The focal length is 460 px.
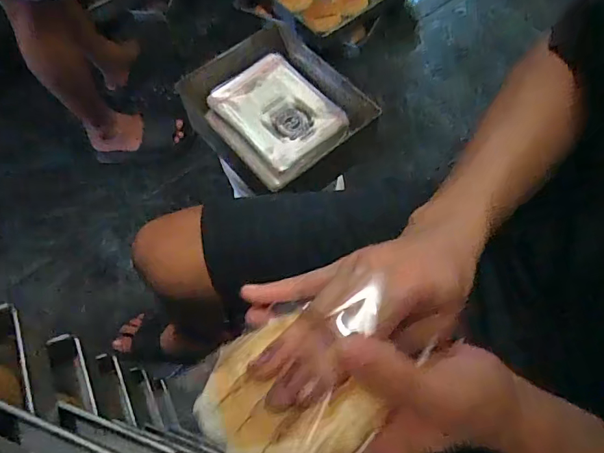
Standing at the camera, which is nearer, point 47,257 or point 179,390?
point 179,390

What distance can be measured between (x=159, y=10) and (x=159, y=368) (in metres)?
1.071

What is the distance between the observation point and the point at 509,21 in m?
1.427

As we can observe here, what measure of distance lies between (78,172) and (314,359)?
1.090 meters

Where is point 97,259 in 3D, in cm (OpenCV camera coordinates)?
(-48.9, 8.0, 110.1)

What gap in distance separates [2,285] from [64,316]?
0.530ft

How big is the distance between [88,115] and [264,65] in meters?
0.594

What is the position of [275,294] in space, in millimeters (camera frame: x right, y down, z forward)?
(-18, 45, 303)

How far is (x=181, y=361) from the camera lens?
95.6cm

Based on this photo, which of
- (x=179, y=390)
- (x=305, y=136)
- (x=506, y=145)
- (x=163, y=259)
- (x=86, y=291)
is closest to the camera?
(x=506, y=145)

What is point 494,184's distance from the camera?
341 millimetres

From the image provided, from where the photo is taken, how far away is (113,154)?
116.4 cm

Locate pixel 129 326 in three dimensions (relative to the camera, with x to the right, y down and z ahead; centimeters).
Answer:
(-35.8, 20.8, 95.5)

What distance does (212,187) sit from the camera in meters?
1.137

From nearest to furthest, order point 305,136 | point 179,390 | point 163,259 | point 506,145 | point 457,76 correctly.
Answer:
1. point 506,145
2. point 163,259
3. point 305,136
4. point 179,390
5. point 457,76

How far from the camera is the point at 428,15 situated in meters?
1.349

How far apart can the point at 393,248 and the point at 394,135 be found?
1011mm

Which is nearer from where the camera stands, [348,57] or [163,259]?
[163,259]

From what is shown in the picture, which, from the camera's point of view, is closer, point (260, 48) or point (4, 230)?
point (260, 48)

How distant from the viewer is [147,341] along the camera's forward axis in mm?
943

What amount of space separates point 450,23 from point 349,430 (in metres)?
1.416

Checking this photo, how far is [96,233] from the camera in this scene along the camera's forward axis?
3.665 ft

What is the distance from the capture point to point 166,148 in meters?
1.182
